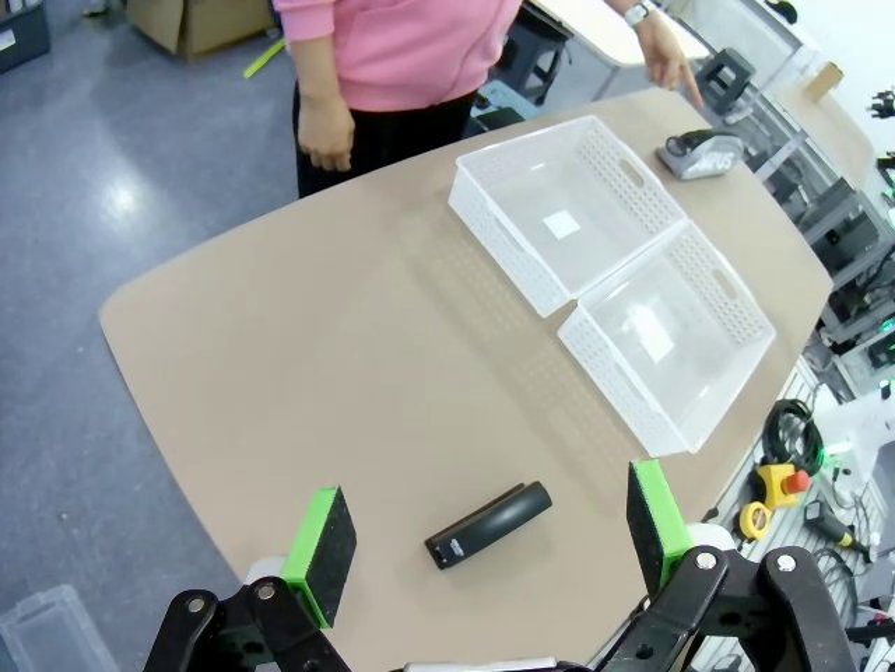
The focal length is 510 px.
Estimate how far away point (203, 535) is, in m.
1.150
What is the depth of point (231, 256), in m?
0.509
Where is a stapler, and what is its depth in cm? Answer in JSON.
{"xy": [488, 525], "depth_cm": 43.5}
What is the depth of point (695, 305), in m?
0.702
